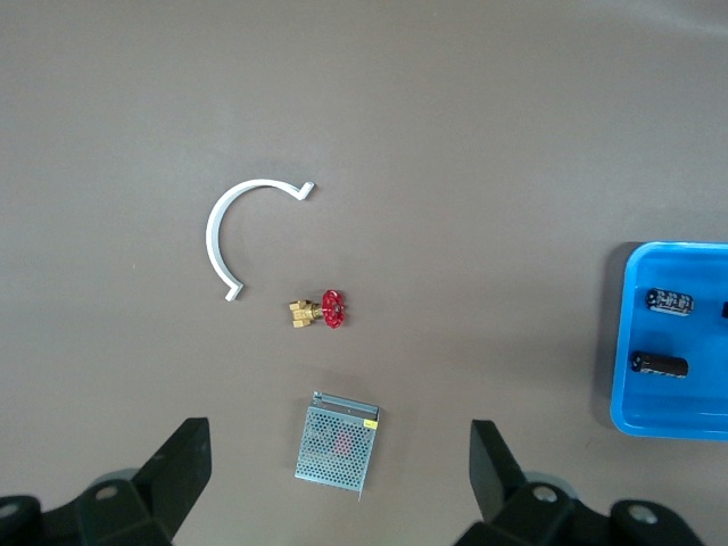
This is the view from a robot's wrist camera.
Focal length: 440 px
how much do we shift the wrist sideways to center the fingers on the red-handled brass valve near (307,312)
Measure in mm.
Should be 73 mm to the left.

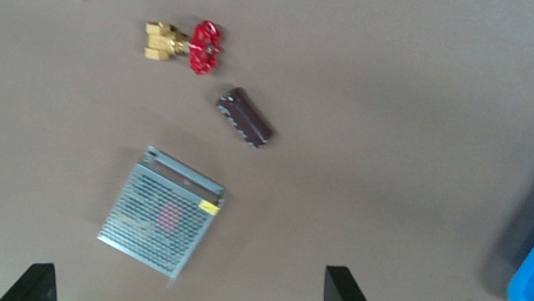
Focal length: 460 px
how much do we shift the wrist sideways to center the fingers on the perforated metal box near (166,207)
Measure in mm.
Should be 47 mm to the left.

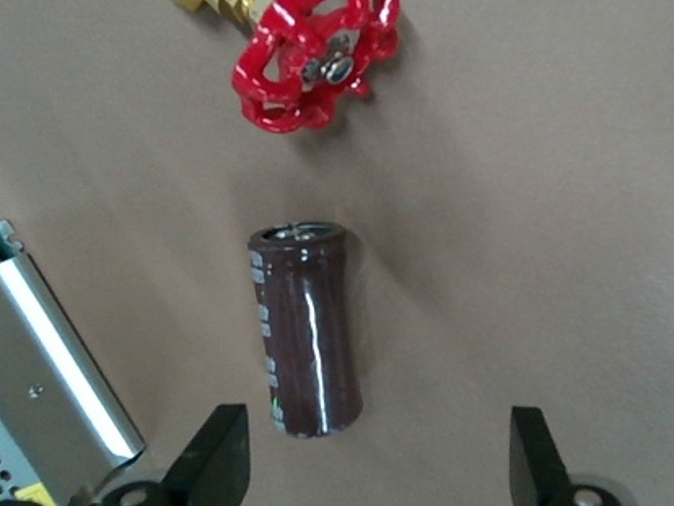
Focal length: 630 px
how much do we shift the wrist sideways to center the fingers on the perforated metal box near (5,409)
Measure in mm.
Should be 118 mm to the left.

